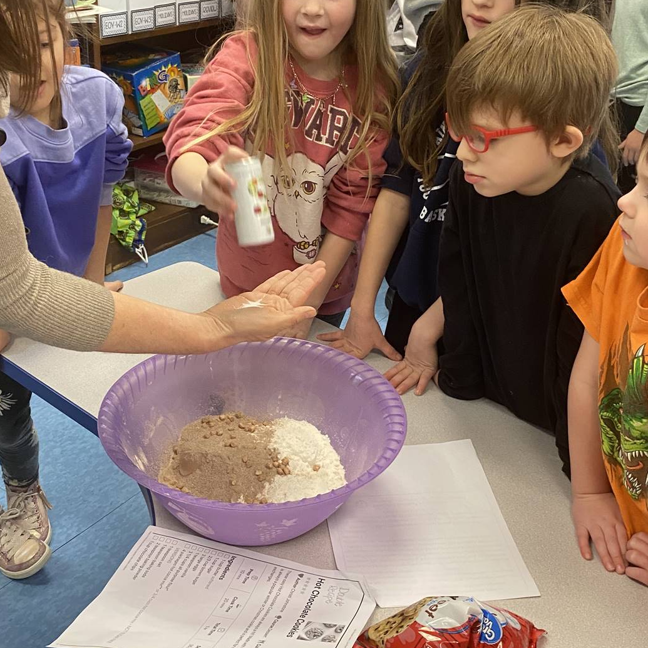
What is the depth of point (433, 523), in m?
1.038
